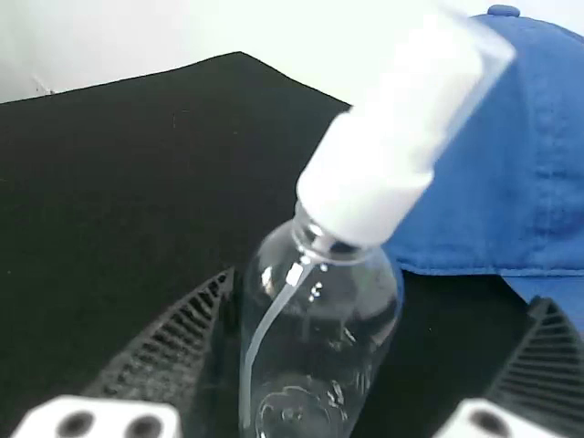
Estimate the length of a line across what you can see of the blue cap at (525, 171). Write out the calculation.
True size ≈ 12.5 cm
Edges: (490, 273), (574, 34)
Apparent size = √((574 − 490)² + (273 − 34)²) = 253 px
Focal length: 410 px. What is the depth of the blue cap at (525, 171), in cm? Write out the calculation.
Distance from the camera = focal length × true size / apparent size = 410 × 12.5 / 253 = 20.3 cm
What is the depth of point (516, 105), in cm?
19.0
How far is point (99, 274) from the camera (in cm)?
20.8
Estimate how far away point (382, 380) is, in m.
0.17
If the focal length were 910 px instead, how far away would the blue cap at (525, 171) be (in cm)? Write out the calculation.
Distance from the camera = focal length × true size / apparent size = 910 × 12.5 / 253 = 45.0 cm
